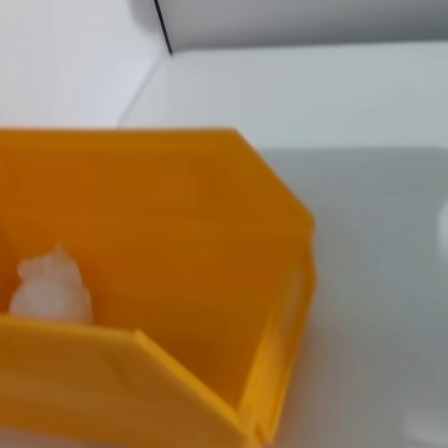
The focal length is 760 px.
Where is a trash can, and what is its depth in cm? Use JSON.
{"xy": [189, 240], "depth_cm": 45.1}
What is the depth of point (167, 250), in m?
0.463
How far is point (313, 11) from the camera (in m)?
0.662
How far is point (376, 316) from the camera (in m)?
0.453
